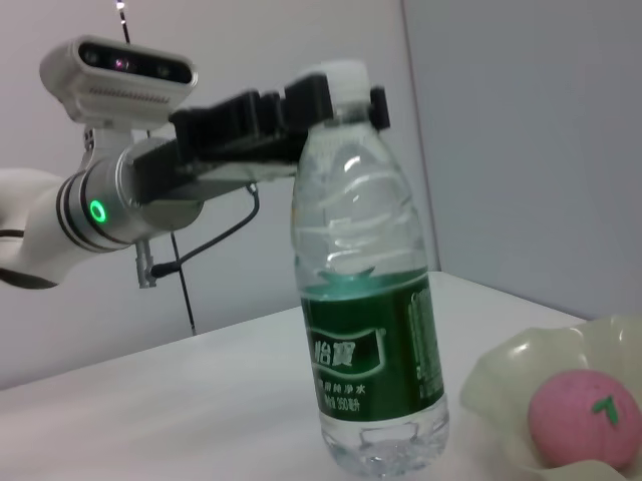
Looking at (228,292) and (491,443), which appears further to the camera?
(228,292)

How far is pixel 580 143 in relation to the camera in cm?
58.1

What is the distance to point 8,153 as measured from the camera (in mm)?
706

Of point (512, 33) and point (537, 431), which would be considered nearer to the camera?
point (537, 431)

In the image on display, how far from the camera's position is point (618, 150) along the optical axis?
1.780ft

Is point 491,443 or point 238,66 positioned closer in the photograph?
point 491,443

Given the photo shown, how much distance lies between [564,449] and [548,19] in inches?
15.95

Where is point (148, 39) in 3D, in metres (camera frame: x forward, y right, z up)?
(0.749, -0.219, 0.248)

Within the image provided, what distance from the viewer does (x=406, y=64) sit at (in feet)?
2.725

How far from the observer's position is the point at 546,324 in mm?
630

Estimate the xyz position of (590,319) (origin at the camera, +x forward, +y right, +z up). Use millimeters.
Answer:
(620, 265, -78)

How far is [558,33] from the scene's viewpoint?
1.891 feet

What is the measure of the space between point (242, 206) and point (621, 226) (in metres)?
0.454

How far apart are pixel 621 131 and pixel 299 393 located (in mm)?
370

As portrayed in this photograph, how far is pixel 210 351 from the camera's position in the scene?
70.5 cm

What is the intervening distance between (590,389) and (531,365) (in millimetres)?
79

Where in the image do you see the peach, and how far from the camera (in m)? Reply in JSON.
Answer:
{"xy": [585, 418], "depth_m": 0.368}

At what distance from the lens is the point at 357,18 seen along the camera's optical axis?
0.804 metres
